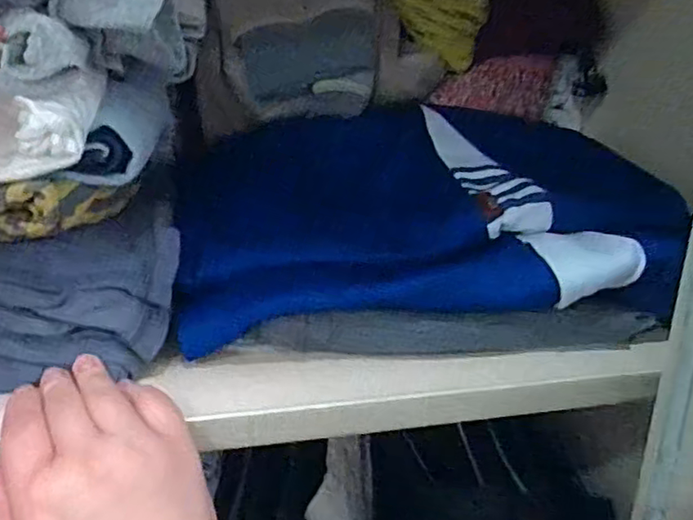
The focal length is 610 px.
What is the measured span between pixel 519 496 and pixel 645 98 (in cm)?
35.5

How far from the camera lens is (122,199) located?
0.361 meters

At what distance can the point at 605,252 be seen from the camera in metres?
0.343

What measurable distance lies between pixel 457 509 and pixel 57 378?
1.425ft

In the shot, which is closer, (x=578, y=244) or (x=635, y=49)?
(x=578, y=244)

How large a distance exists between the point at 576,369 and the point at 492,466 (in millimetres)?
268

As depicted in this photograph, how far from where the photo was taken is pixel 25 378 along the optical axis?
0.304 metres

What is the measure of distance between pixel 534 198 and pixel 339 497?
306mm

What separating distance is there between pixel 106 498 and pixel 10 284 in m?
0.128

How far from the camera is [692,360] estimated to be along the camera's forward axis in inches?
11.15

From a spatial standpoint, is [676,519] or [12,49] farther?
[676,519]

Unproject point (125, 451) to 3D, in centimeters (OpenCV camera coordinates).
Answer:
(-8.9, 7.7, 24.7)

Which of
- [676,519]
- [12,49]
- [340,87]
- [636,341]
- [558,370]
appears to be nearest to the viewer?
[12,49]

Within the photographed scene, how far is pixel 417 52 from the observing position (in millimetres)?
514

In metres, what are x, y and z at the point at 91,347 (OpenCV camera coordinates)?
(-0.128, 0.044, 0.307)

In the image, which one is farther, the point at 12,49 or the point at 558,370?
the point at 558,370

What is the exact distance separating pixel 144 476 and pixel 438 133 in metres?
0.311

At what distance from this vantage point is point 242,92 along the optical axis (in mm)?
485

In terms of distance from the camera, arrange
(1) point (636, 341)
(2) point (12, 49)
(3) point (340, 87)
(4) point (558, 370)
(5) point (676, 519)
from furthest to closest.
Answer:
(3) point (340, 87)
(1) point (636, 341)
(4) point (558, 370)
(5) point (676, 519)
(2) point (12, 49)

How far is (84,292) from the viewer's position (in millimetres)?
311

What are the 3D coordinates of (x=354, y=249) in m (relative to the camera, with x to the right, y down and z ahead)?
(0.004, -0.006, 0.346)

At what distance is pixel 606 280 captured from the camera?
34.0 centimetres

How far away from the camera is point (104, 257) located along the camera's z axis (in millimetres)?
324
